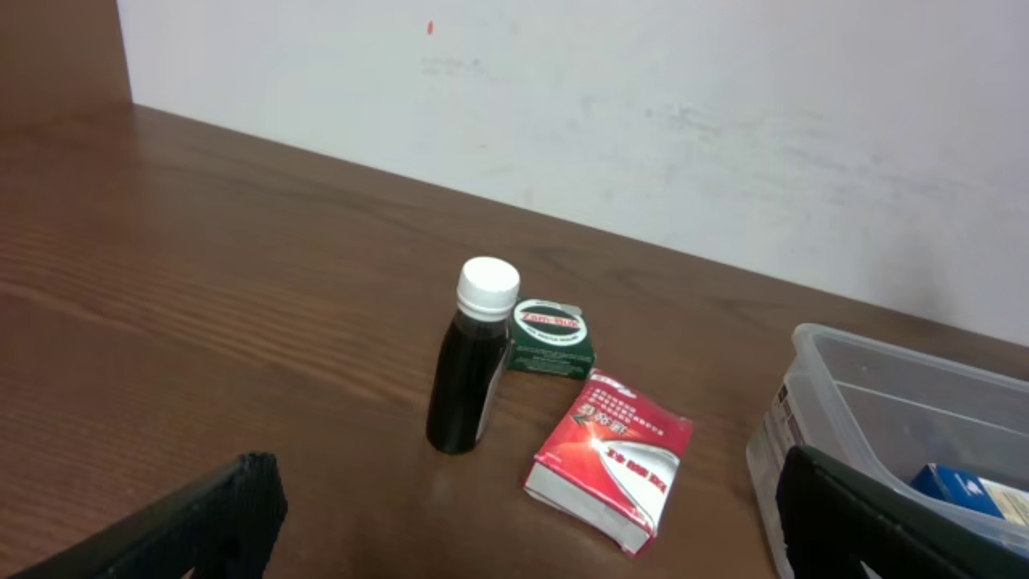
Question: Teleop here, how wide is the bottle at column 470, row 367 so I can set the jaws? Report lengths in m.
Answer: Best guess: 0.034 metres.

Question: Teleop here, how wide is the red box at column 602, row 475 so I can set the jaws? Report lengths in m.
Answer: Best guess: 0.066 metres.

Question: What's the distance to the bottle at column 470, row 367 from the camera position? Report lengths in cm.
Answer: Somewhere near 26.7 centimetres.

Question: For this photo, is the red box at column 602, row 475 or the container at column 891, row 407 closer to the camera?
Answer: Pretty sure it's the red box.

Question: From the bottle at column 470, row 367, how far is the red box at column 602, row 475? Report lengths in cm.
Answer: Roughly 8.8 centimetres.

